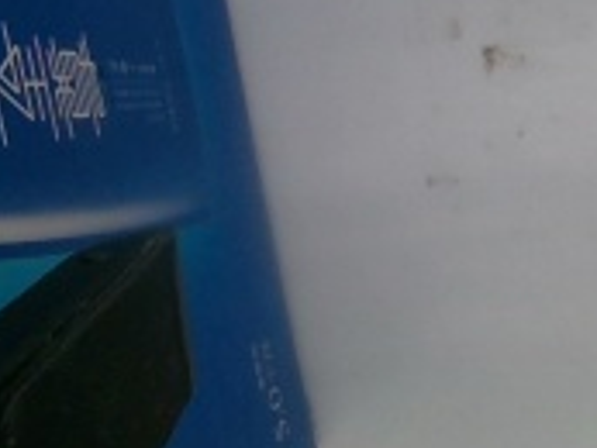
**I'd like the distance from the camera to the surface at x=346, y=394. (in inches) No need to be exact. Reply in plain English.**
Depth: 10 inches.

**I'd like the distance from the camera to the surface at x=519, y=12. (in inches) No need to be exact. Reply in plain English.**
Depth: 9 inches.

**I'd like the distance from the camera to the surface at x=219, y=208. (in inches) No need to be exact. Reply in plain English.**
Depth: 8 inches.

